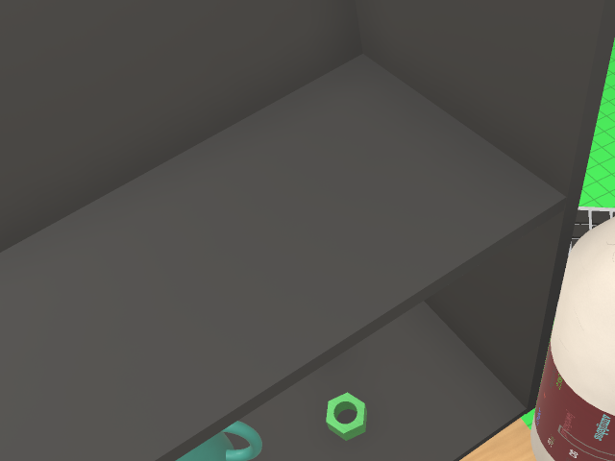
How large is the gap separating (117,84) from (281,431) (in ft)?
1.115

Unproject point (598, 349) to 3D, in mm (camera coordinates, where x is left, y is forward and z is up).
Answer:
(-151, 322, -62)

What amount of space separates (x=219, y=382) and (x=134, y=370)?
0.047 meters

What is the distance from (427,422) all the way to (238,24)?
35.9cm

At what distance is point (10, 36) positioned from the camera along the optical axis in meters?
0.300

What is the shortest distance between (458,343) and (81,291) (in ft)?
1.168

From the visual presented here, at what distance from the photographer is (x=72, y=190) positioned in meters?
0.372

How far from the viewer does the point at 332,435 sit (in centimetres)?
52.8

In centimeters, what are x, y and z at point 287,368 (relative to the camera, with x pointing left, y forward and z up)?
(0.9, 28.2, -6.5)

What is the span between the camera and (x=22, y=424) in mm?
290

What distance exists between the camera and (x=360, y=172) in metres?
0.355

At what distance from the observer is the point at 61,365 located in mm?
308

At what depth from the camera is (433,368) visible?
55.1 centimetres

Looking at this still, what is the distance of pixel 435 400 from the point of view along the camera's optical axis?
532mm

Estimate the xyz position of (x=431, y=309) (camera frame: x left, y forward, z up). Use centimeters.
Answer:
(-12.0, 58.9, -7.7)

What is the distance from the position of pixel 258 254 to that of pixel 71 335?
109 mm

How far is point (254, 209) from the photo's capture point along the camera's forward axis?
1.155 ft

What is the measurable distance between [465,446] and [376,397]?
8.5 centimetres
